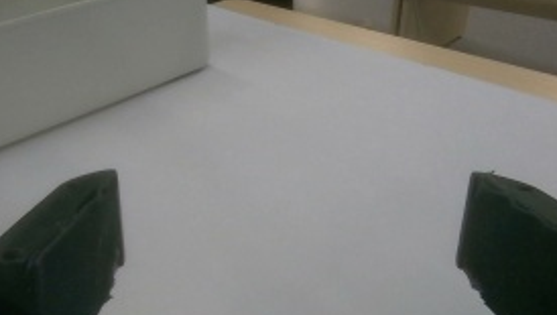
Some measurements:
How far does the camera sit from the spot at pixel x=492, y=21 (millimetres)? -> Looks like 2282 millimetres.
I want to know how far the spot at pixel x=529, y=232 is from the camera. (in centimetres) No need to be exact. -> 8 centimetres.
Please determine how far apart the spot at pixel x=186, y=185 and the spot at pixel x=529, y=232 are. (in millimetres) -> Estimated: 244 millimetres.
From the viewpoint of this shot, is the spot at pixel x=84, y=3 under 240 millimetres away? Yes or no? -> No
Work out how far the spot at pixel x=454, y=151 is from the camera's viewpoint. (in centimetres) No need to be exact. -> Looks like 32 centimetres.
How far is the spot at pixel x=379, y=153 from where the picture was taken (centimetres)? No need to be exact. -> 32 centimetres, roughly.
